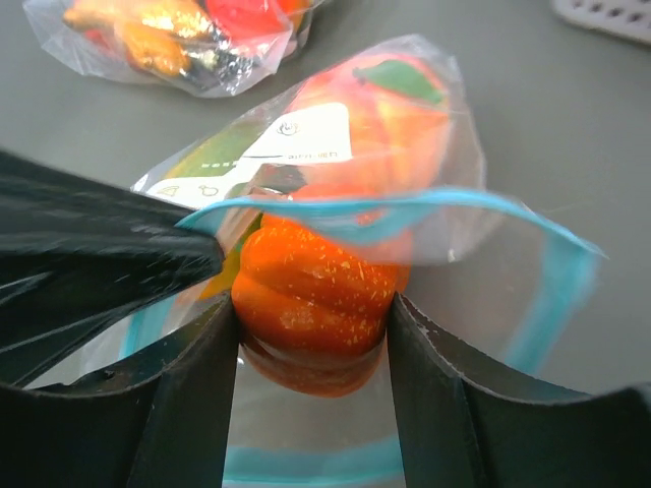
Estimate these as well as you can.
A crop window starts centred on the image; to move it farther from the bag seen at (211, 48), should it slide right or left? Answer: right
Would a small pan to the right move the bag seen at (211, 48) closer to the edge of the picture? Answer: yes
